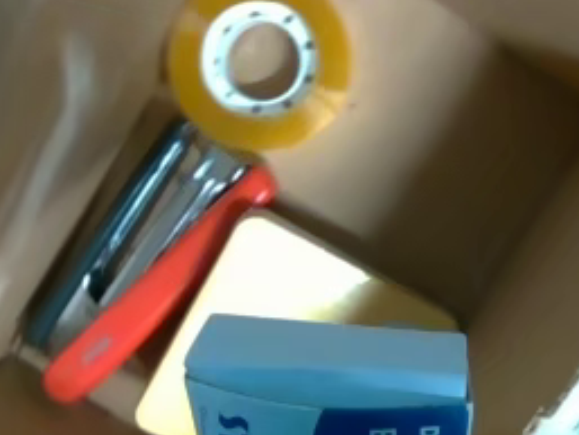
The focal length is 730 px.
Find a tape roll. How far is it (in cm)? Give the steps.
Position in the image: (257, 120)
Edges: (167, 58), (350, 58)
Size in the image = 350 - 167 = 183 px
Actual size ≈ 5.5 cm
Distance = focal length × actual size / size in the image = 730 × 5.5 / 183 = 21.9 cm
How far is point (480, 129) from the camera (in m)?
0.238
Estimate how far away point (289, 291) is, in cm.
22.6
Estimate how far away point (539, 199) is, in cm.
23.9
